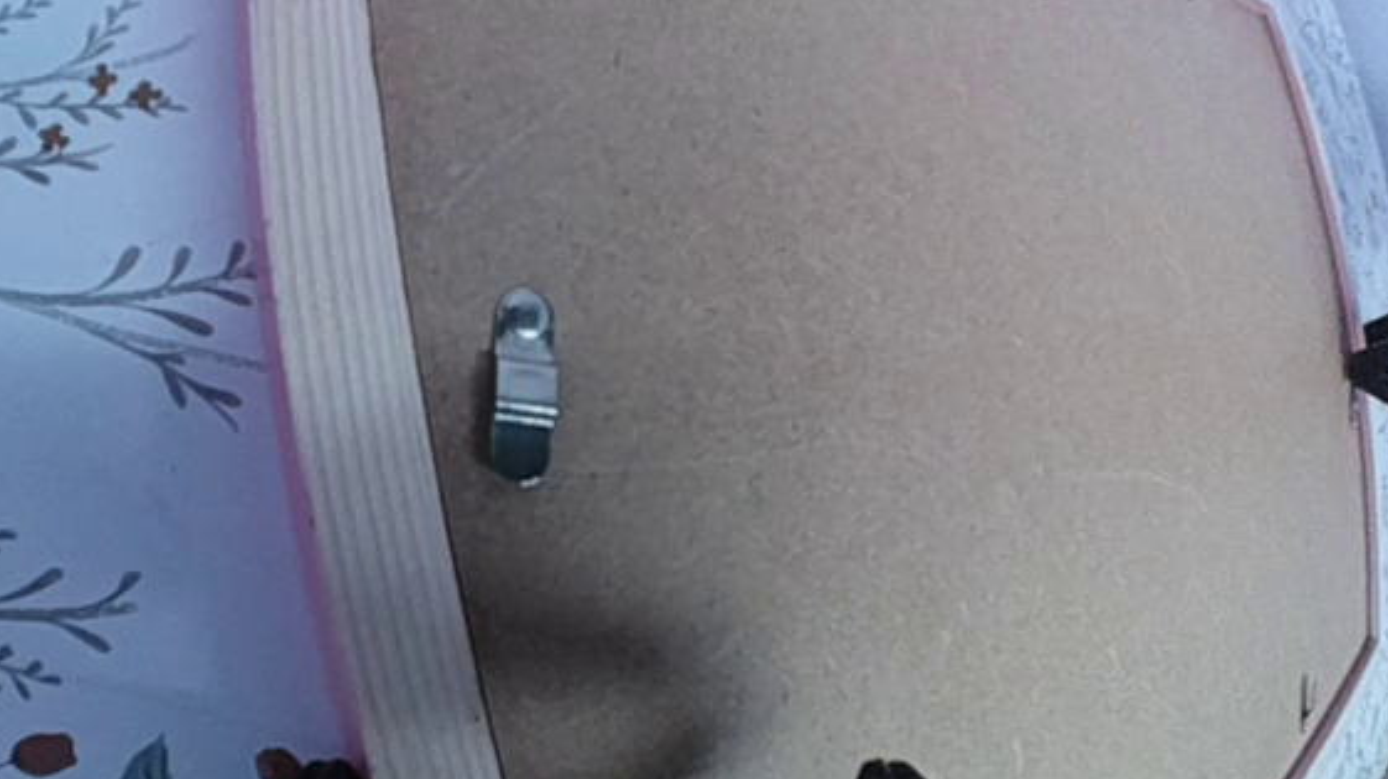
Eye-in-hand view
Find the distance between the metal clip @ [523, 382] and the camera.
0.107 metres
